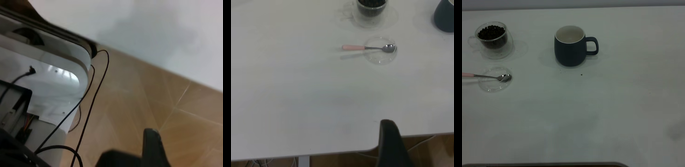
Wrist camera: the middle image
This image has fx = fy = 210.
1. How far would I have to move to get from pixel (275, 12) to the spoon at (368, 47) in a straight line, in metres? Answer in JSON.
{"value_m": 0.29}
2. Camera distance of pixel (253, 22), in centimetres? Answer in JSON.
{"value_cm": 61}
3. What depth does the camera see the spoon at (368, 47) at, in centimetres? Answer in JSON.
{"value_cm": 56}
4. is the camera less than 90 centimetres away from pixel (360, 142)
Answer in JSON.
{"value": true}
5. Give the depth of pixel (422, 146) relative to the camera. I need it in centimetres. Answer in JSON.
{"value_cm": 120}
